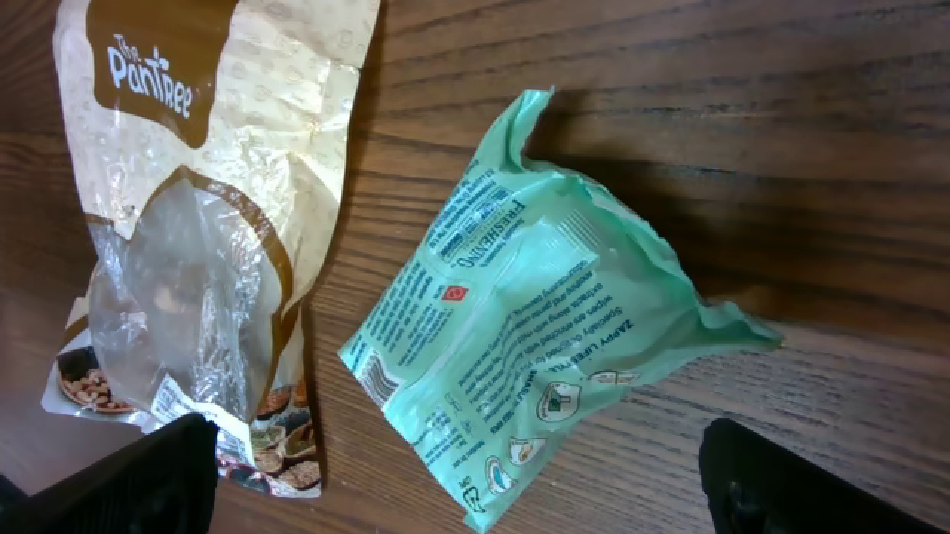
Against the teal tissue packet, in depth from the camera, the brown label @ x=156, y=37 is farther.
the on-screen vertical direction for getting the bag @ x=210, y=83 to the teal tissue packet is down
In this photo, the way the teal tissue packet must go, left or right, to reach the brown label is left.
To come in line with the gripper, the bag @ x=210, y=83 has to travel across the image to the right.
The vertical direction in the picture that takes the brown label to the teal tissue packet is down.
